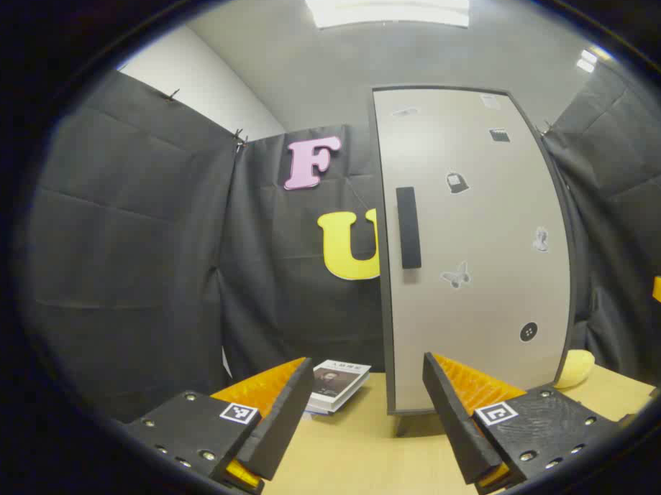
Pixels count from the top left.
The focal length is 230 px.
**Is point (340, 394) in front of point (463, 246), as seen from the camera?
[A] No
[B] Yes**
A

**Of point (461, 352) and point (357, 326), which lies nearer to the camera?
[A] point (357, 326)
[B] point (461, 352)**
B

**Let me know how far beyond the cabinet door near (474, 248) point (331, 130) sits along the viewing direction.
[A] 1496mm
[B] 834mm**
B

